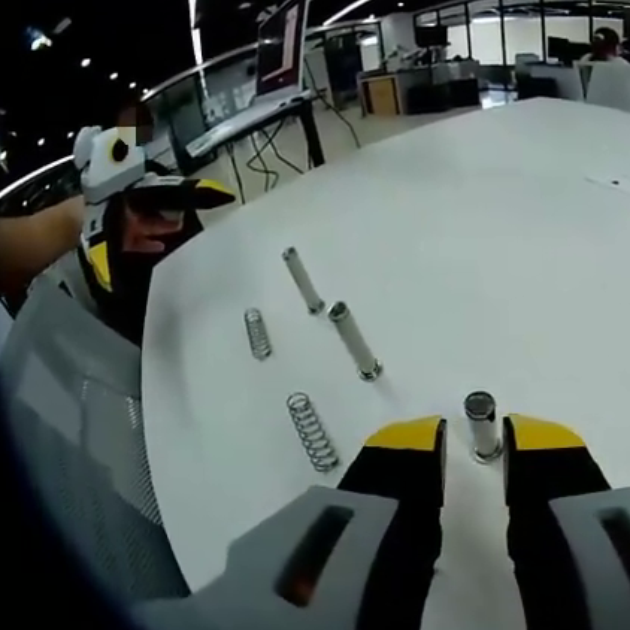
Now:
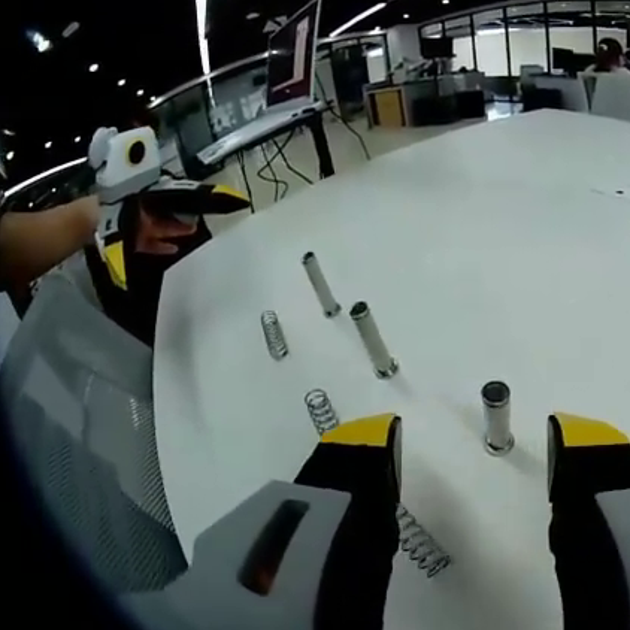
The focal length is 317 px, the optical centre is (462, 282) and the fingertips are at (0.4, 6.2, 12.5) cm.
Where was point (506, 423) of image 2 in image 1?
[493, 432]
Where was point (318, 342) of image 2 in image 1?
[301, 342]
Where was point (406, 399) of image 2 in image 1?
[390, 402]
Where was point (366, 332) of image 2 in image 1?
[347, 333]
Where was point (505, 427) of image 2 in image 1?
[492, 437]
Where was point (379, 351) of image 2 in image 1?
[362, 352]
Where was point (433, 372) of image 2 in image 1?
[419, 372]
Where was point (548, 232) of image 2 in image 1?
[540, 224]
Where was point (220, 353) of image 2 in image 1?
[206, 351]
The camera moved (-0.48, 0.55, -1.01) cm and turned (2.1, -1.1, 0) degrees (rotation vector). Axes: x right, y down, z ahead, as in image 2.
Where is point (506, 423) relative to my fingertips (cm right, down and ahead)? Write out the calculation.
In image 1: (493, 432)
Lens distortion: too large to triangulate
Depth by eye ≈ 13.1 cm
Right of the camera ≈ 2.0 cm
Down from the camera ≈ 6.3 cm
From the fingertips = (right, down, depth) − fingertips = (2.0, 6.3, 13.1) − (0.4, 6.2, 12.5) = (1.6, 0.1, 0.6) cm
Is that point where the fingertips would close? maybe
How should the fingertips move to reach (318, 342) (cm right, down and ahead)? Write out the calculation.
In image 1: (301, 342)
Lens distortion: too large to triangulate
Depth by eye ≈ 22.7 cm
Right of the camera ≈ -11.2 cm
Down from the camera ≈ 4.7 cm
From the fingertips = (right, down, depth) − fingertips = (-11.2, 4.7, 22.7) − (0.4, 6.2, 12.5) = (-11.6, -1.5, 10.2) cm
Is that point where the fingertips would close? no
